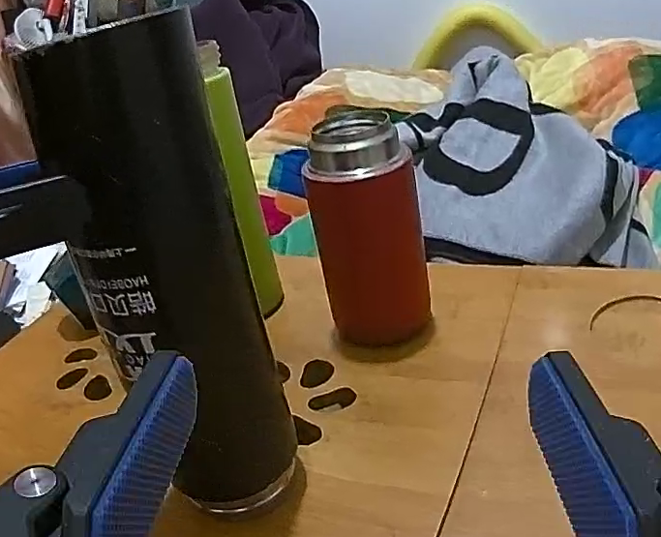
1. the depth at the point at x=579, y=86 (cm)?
88.1 centimetres
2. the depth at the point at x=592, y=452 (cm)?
8.2 centimetres
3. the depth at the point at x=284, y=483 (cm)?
24.9 centimetres
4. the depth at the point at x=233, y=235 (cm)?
20.6 centimetres
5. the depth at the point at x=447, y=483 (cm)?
25.0 centimetres
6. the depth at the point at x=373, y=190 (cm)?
30.2 centimetres
